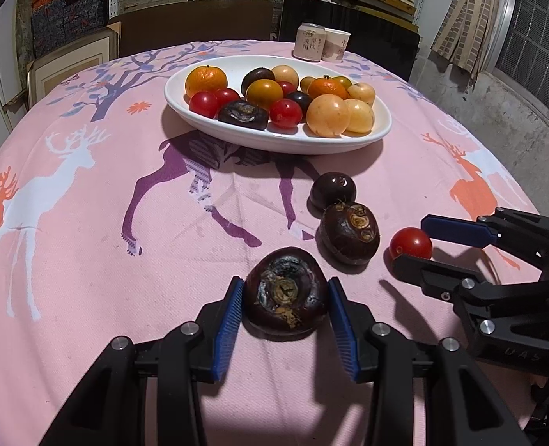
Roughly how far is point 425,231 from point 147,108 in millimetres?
313

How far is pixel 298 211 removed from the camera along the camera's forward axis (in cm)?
16.7

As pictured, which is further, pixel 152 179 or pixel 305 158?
pixel 305 158

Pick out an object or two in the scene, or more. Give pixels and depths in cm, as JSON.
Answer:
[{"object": "tablecloth", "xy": [93, 241], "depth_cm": 12.9}, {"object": "dark wrinkled fruit", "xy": [286, 292], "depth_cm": 10.9}]

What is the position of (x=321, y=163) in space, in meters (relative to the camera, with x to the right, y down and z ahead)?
(0.040, -0.052, 0.200)

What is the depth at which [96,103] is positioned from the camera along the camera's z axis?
0.825 ft

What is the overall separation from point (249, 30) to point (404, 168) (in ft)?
4.229

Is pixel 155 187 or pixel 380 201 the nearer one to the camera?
pixel 155 187

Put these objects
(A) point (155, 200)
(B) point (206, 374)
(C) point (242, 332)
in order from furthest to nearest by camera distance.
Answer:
(A) point (155, 200)
(C) point (242, 332)
(B) point (206, 374)

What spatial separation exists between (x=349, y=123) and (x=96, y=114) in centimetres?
31.9

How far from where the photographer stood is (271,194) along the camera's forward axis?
0.565 ft

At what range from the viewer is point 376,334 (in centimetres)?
7.1

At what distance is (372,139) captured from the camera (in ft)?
0.596

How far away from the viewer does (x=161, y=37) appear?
86.5 centimetres

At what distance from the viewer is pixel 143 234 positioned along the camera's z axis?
139 millimetres

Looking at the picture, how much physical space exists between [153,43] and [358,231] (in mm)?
1383

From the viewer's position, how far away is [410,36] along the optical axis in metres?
1.054

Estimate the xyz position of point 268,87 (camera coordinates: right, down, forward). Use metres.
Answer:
(-0.007, -0.133, 0.209)
